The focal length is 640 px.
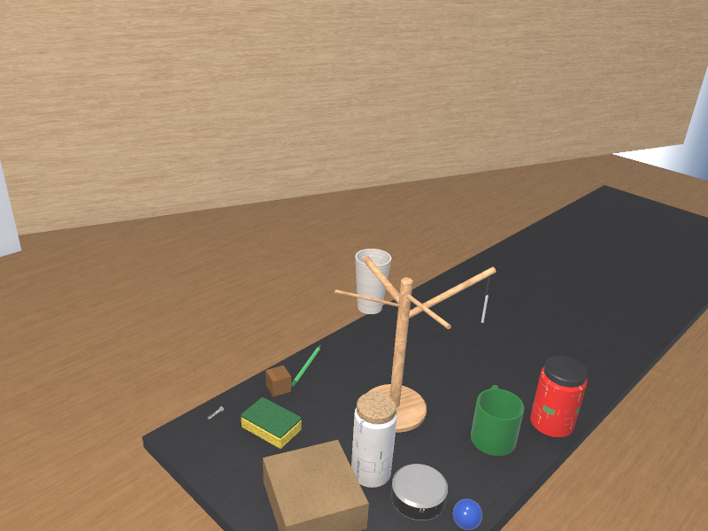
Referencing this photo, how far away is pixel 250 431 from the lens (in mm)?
1092

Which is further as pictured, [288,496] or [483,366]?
[483,366]

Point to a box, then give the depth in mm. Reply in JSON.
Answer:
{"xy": [315, 490], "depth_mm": 924}

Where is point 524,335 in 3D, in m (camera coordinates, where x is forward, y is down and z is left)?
(1.384, 0.152, -0.369)

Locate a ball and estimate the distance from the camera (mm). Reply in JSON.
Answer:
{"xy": [467, 514], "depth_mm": 922}

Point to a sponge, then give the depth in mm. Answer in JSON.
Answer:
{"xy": [271, 422], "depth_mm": 1076}

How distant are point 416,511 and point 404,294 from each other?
327 mm

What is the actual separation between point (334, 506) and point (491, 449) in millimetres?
310

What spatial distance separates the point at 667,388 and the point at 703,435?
269 millimetres

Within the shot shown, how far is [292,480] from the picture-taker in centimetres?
93.7

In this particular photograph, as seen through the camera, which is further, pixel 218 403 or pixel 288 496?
pixel 218 403

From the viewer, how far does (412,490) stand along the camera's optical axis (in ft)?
3.142

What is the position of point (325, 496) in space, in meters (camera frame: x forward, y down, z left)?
(0.915, 0.331, 0.041)

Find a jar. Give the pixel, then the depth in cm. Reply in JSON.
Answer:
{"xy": [558, 396], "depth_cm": 107.0}

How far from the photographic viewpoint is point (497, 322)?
4.672ft

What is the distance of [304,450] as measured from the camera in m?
0.991

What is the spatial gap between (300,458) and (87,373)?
1.831 m

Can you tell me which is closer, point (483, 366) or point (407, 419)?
point (407, 419)

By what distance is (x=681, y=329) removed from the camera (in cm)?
143.4

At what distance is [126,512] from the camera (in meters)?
1.962

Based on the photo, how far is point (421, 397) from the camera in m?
1.172
